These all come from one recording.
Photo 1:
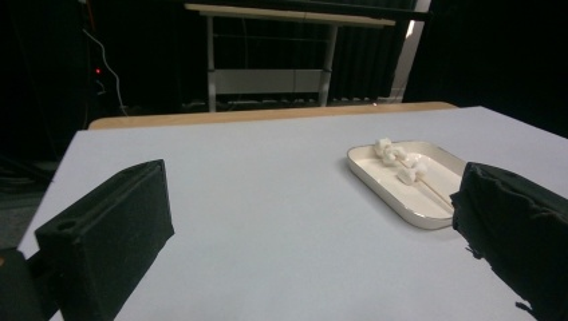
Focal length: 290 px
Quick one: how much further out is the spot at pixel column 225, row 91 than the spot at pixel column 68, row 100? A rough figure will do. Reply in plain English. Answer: The spot at pixel column 225, row 91 is more remote from the camera than the spot at pixel column 68, row 100 by 0.6 m.
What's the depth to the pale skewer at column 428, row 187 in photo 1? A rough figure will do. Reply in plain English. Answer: The depth of the pale skewer at column 428, row 187 in photo 1 is 0.3 m.
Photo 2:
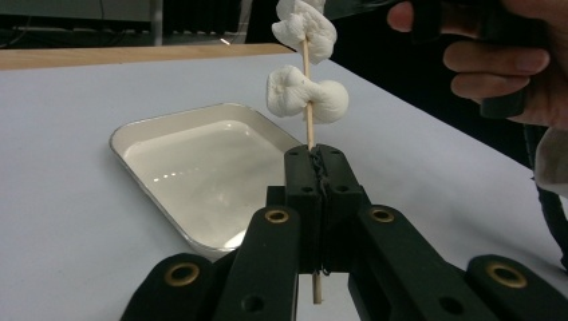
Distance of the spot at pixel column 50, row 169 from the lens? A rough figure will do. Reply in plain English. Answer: The distance from the camera to the spot at pixel column 50, row 169 comes out to 0.2 m.
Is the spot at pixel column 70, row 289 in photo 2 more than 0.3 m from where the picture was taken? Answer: No
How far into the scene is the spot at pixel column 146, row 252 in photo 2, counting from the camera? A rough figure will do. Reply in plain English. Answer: Measured from the camera, the spot at pixel column 146, row 252 in photo 2 is 0.2 m away.
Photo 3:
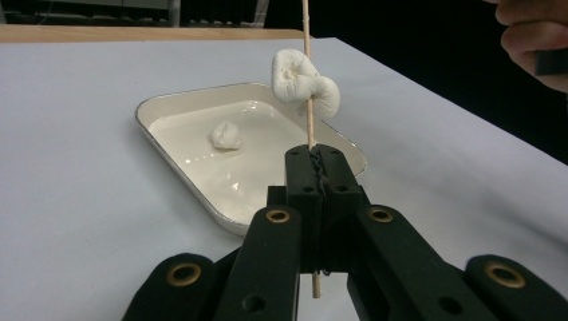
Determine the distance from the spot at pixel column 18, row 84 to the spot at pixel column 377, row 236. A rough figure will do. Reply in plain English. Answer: A string stretched from the spot at pixel column 18, row 84 to the spot at pixel column 377, row 236 would measure 0.3 m.
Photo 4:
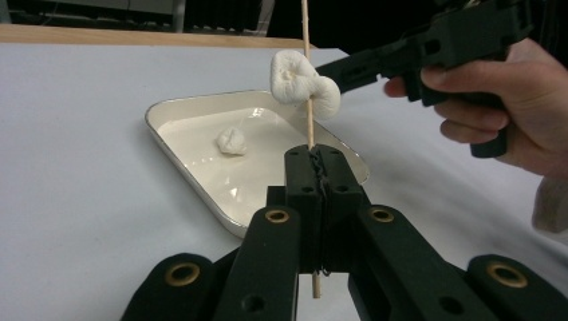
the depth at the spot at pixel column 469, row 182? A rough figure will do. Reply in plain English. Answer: The spot at pixel column 469, row 182 lies at roughly 0.3 m from the camera.
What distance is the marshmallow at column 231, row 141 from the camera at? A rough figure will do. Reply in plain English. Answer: The z-distance from the camera to the marshmallow at column 231, row 141 is 0.2 m.
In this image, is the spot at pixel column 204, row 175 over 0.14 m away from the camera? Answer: Yes
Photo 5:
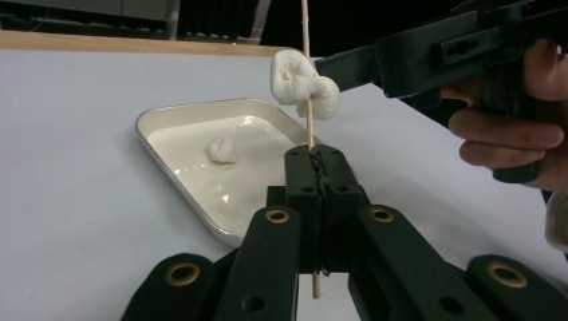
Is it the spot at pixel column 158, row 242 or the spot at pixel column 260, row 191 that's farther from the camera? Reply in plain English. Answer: Measured from the camera, the farther of the spot at pixel column 158, row 242 and the spot at pixel column 260, row 191 is the spot at pixel column 260, row 191.
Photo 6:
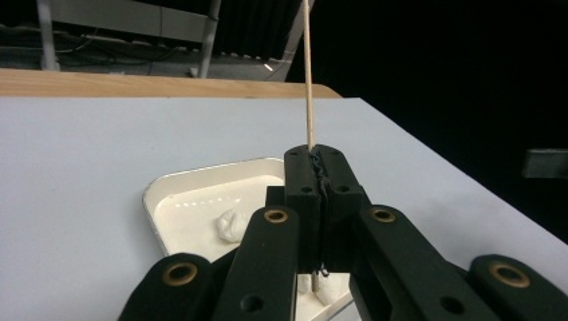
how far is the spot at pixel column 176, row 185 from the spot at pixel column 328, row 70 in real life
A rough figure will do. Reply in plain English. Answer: The Euclidean distance from the spot at pixel column 328, row 70 to the spot at pixel column 176, row 185 measures 1.1 m.
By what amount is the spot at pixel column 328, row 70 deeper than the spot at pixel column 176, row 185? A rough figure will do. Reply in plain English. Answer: Seen from the camera, the spot at pixel column 328, row 70 lies further off than the spot at pixel column 176, row 185 by about 1.0 m.
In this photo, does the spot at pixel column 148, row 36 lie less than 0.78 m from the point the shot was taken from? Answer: No
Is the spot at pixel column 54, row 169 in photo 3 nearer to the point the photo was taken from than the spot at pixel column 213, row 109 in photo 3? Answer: Yes
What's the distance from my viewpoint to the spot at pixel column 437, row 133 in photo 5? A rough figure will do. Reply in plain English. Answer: The photo places the spot at pixel column 437, row 133 in photo 5 at a depth of 0.5 m.
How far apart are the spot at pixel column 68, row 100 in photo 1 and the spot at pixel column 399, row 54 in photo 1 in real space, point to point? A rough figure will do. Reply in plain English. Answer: The 3D distance between the spot at pixel column 68, row 100 in photo 1 and the spot at pixel column 399, row 54 in photo 1 comes to 2.3 m.
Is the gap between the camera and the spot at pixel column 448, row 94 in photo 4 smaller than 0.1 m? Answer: No
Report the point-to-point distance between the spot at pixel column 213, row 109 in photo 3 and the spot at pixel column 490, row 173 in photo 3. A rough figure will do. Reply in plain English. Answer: As the crow flies, the spot at pixel column 213, row 109 in photo 3 to the spot at pixel column 490, row 173 in photo 3 is 0.3 m.
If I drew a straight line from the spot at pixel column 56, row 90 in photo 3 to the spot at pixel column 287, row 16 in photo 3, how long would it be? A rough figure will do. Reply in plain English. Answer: As the crow flies, the spot at pixel column 56, row 90 in photo 3 to the spot at pixel column 287, row 16 in photo 3 is 1.2 m.
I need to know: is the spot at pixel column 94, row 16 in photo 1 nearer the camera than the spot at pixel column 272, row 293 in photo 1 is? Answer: No
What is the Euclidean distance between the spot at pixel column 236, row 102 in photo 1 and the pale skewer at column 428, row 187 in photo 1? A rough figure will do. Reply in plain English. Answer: The spot at pixel column 236, row 102 in photo 1 and the pale skewer at column 428, row 187 in photo 1 are 2.0 m apart.
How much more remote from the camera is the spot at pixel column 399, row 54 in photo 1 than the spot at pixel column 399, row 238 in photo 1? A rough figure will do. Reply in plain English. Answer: Behind the spot at pixel column 399, row 238 in photo 1, at a greater camera distance, sits the spot at pixel column 399, row 54 in photo 1, by 2.1 m.
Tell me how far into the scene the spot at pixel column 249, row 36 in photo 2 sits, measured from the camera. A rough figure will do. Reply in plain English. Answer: From the lens, the spot at pixel column 249, row 36 in photo 2 is about 1.4 m away.
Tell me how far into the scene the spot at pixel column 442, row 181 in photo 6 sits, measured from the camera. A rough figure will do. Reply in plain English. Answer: From where the picture was taken, the spot at pixel column 442, row 181 in photo 6 is about 0.4 m away.
